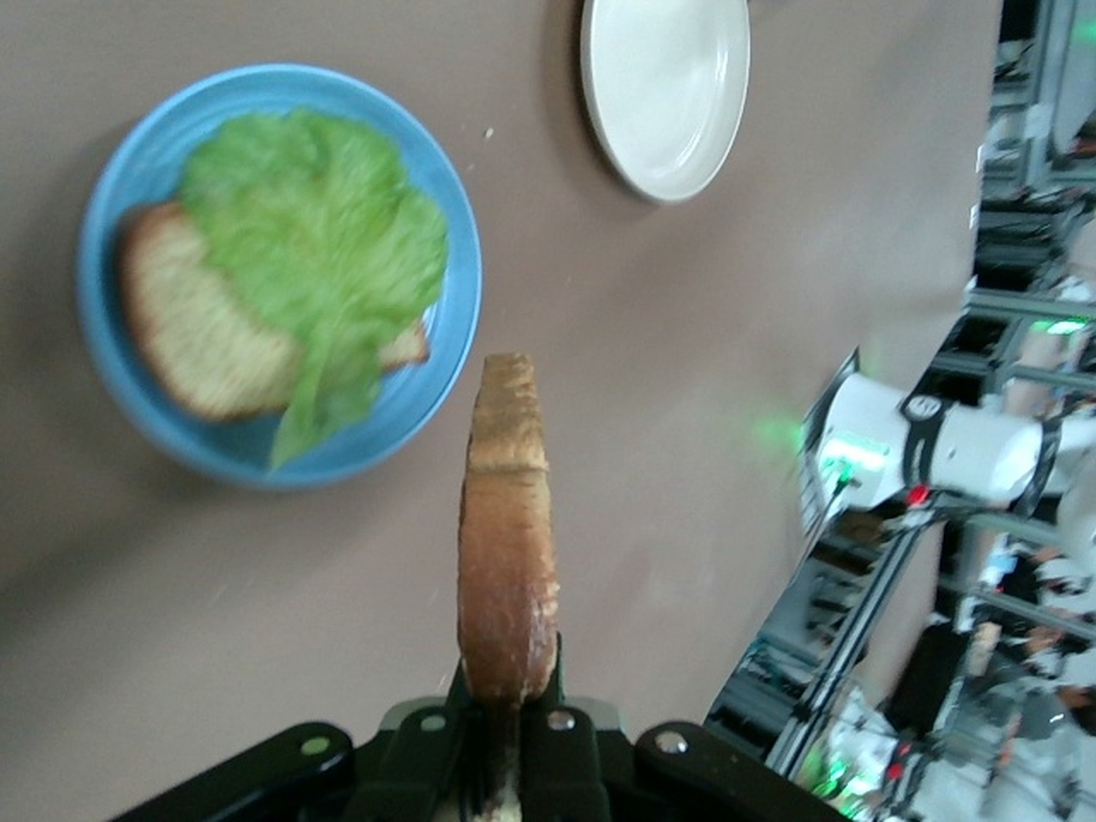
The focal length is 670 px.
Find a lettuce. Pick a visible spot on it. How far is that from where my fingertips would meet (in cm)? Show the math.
Where the fingertips would meet: pixel (511, 669), depth ~ 16.4 cm
Lettuce: pixel (329, 244), depth ~ 32.6 cm
Forward = object depth - fingertip depth = 32.6 - 16.4 = 16.2 cm
Right of the fingertips ~ -10.0 cm
Down from the fingertips ~ -14.8 cm
Total distance = sqrt(forward**2 + right**2 + down**2) = sqrt(16.2**2 + (-10.0)**2 + (-14.8)**2) = 24.1 cm
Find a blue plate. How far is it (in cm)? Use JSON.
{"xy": [142, 172], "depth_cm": 28.4}
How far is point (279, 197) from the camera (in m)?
0.311
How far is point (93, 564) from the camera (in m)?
0.320
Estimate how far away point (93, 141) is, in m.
0.283
